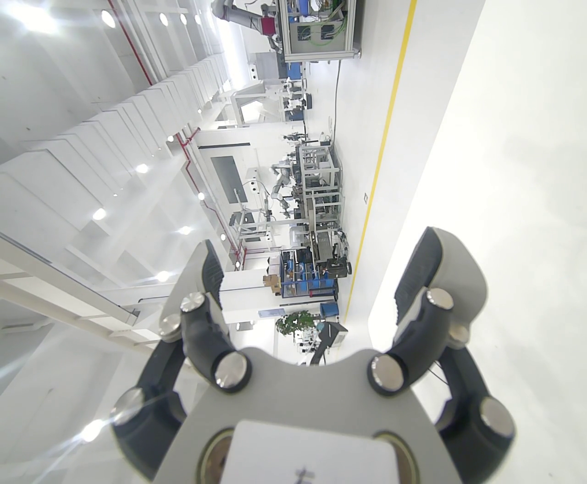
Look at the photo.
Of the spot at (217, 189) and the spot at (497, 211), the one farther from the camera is the spot at (217, 189).
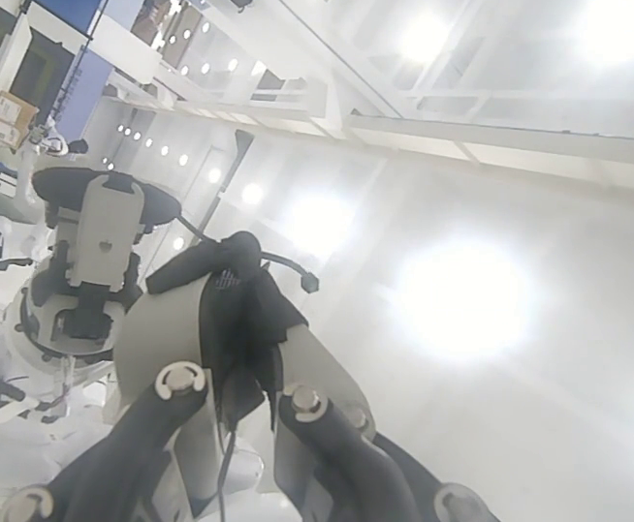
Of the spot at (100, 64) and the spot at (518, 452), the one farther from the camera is the spot at (100, 64).
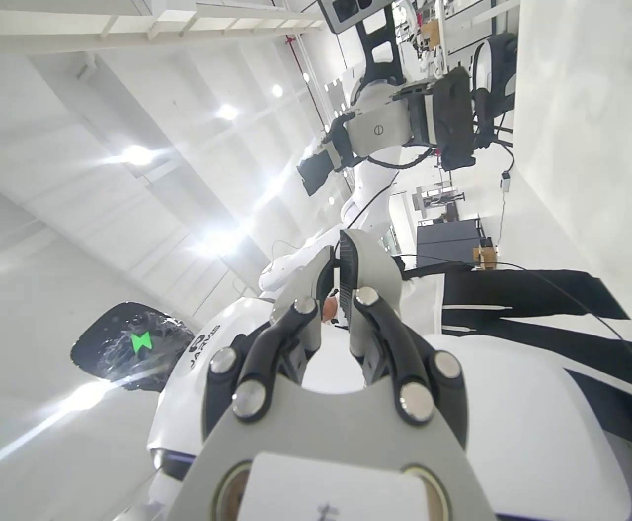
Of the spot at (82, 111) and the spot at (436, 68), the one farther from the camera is the spot at (82, 111).
